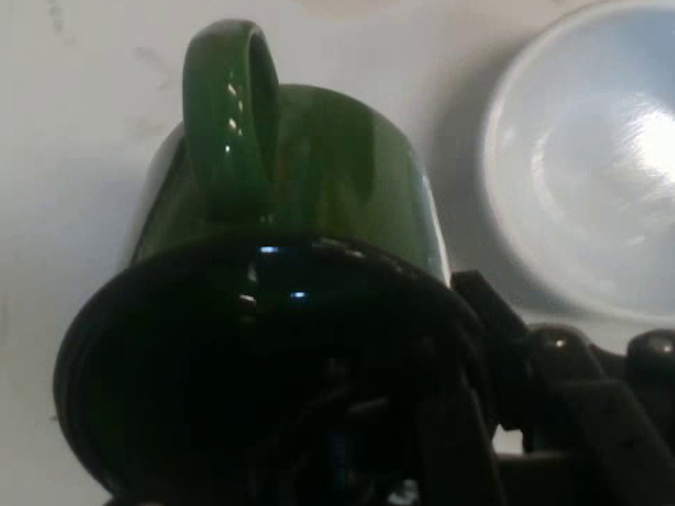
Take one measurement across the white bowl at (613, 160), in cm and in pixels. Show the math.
Actual span ≈ 14.0 cm
Edges: (612, 2), (612, 315)
Apparent span = 315 - 2 = 313 px
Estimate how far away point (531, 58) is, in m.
0.378
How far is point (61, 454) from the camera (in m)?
0.466
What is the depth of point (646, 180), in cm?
42.3
